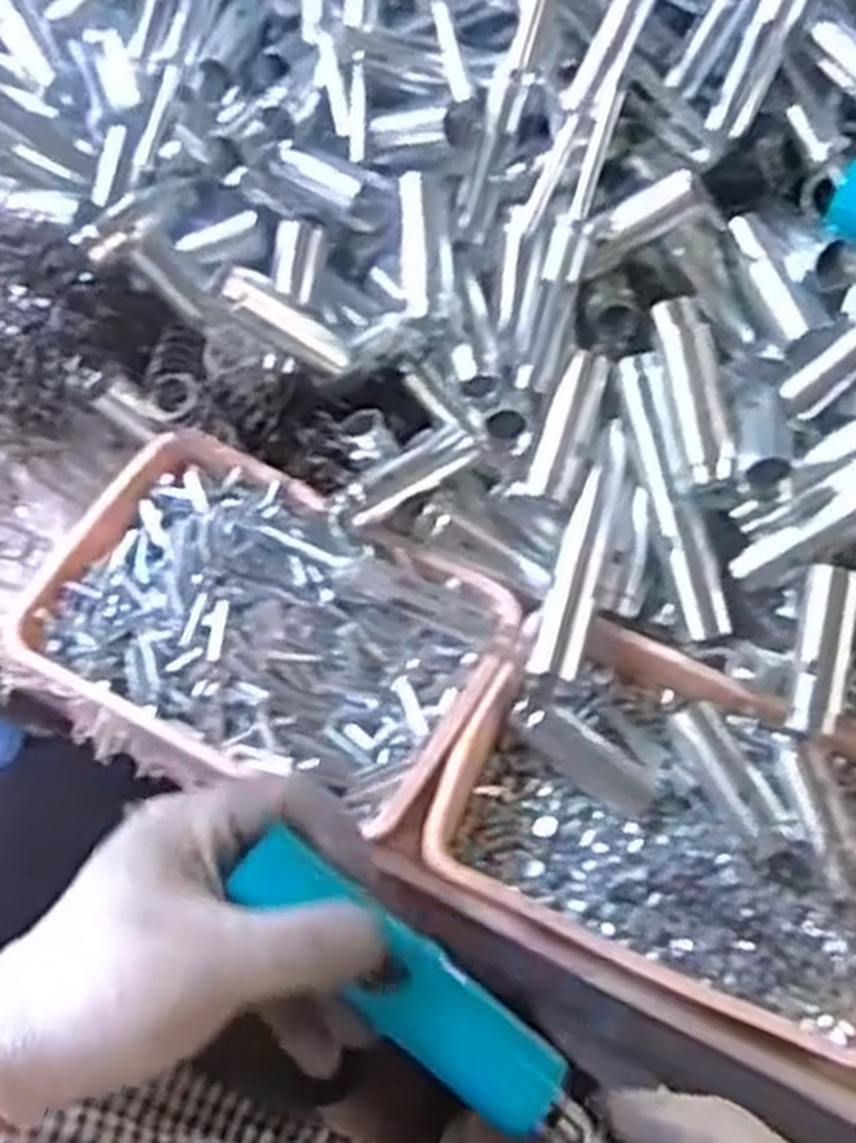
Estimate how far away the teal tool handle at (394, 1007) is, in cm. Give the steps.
Edge pixels: (248, 850), (551, 1116)
True size ≈ 12.7 cm
Apparent size = √((551 - 248)² + (1116 - 850)²) = 403 px
Focal length ≈ 1190 px
Distance from the camera = focal length · true size / apparent size = 1190 · 12.7 / 403 = 37.5 cm
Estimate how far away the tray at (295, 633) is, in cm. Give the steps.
Edge pixels: (69, 532), (459, 731)
True size ≈ 20.0 cm
Apparent size = √((459 - 69)² + (731 - 532)²) = 438 px
Distance from the camera = focal length · true size / apparent size = 1190 · 20.0 / 438 = 54.3 cm
